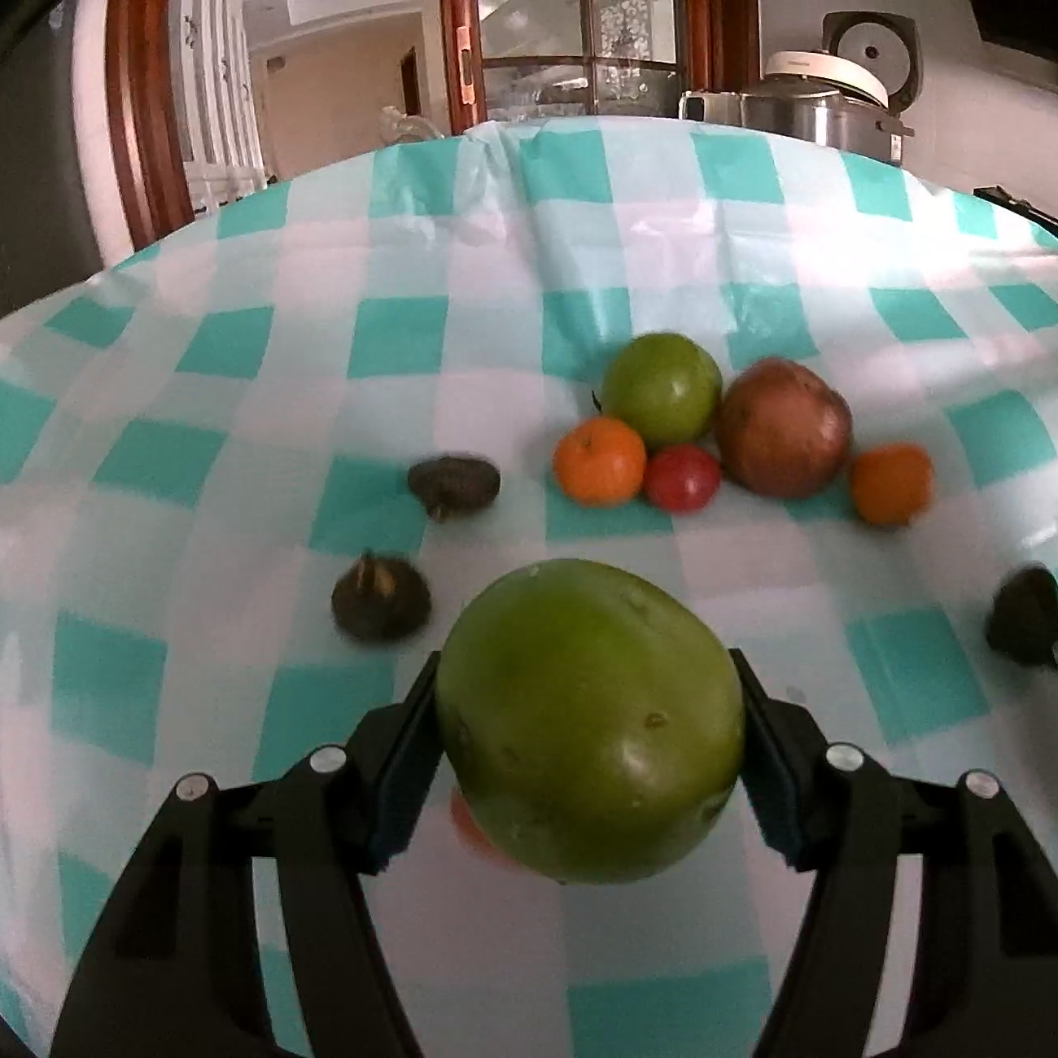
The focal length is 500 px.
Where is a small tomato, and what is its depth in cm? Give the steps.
Location: (681, 478)
Edges: (648, 462), (715, 495)
Apparent size = sqrt((715 - 648)^2 + (495 - 462)^2) = 75 px
Physical size: about 3.2 cm
Distance from the camera = focal length * physical size / apparent size = 500 * 3.2 / 75 = 21.3 cm
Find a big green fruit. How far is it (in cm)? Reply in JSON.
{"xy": [592, 725], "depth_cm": 7.4}
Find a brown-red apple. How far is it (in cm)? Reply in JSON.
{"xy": [783, 428], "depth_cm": 19.0}
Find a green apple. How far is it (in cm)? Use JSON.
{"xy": [661, 391], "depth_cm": 21.4}
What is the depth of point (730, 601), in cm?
18.9
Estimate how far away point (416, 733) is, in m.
0.087
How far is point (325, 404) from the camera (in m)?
0.241
